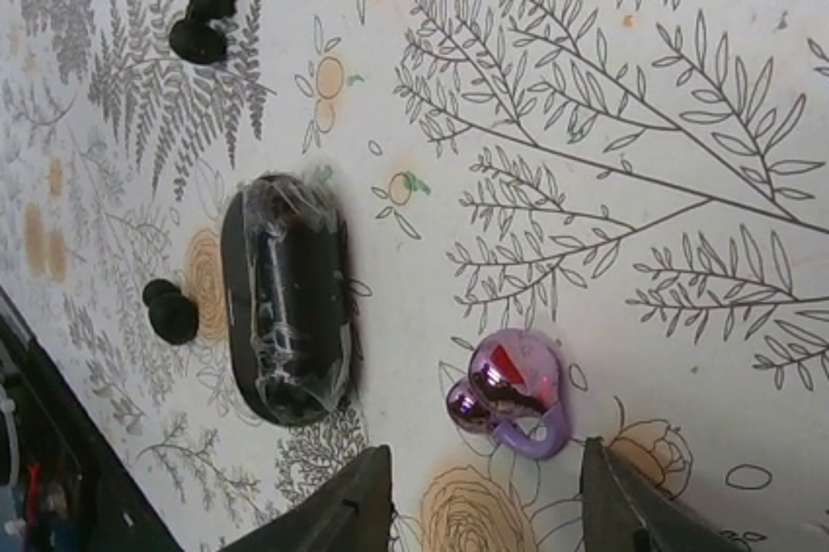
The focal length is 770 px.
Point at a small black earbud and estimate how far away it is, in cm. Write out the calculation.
Location: (174, 316)
Endpoints: (144, 288), (194, 337)
Span in the image = √((194 - 144)² + (337 - 288)²) = 70 px
Actual span ≈ 2.6 cm
Distance = focal length × actual span / span in the image = 770 × 2.6 / 70 = 28.6 cm
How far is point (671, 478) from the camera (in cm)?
14.2
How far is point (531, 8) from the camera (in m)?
0.154
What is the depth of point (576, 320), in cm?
15.4
